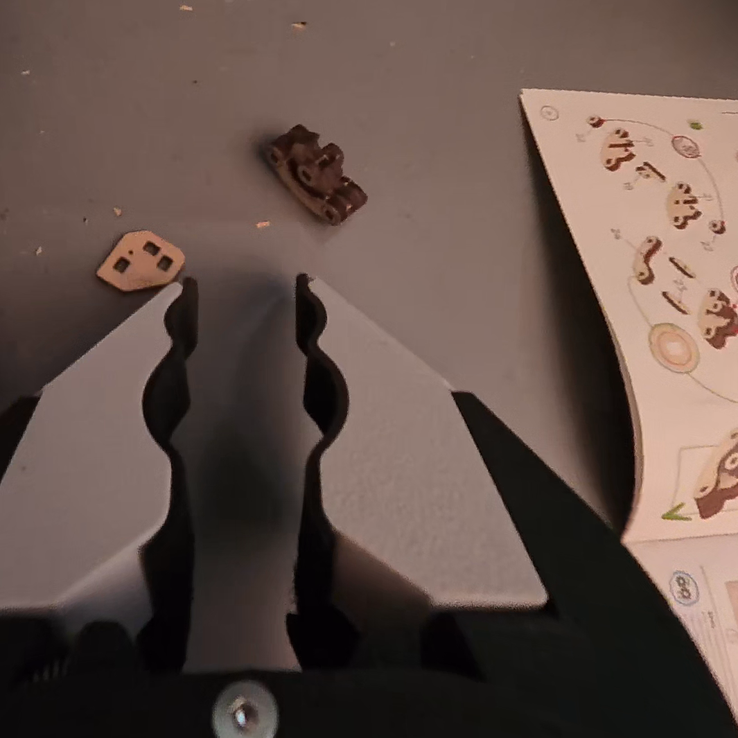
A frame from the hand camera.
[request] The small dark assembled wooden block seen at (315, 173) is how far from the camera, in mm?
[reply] It's 153 millimetres away.
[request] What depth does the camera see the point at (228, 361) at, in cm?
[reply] I'd say 14.9 centimetres.
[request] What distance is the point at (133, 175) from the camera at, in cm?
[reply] It's roughly 14.9 centimetres from the lens.
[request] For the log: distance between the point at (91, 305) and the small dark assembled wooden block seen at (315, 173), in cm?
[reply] That's roughly 7.2 centimetres.
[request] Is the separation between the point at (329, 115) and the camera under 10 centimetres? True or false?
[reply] false
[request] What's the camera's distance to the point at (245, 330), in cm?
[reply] I'd say 15.3 centimetres.
